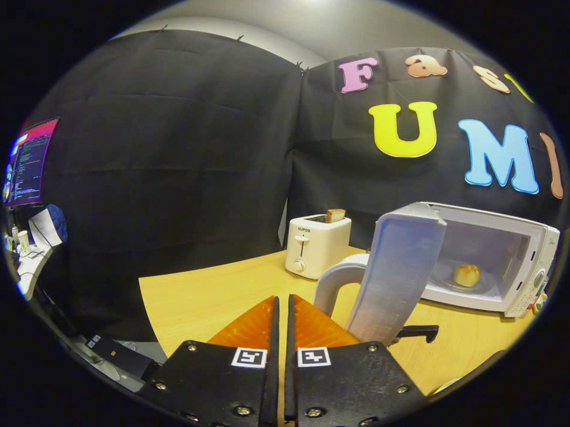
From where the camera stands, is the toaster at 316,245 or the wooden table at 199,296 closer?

The wooden table, I think.

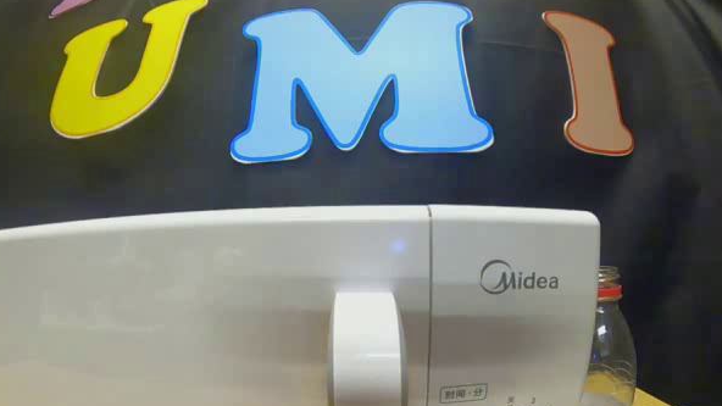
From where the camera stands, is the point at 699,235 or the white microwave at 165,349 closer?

The white microwave at 165,349, I think.

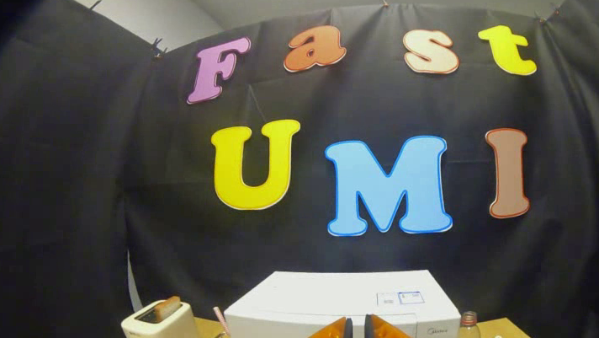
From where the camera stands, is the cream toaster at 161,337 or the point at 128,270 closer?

The cream toaster at 161,337, I think.

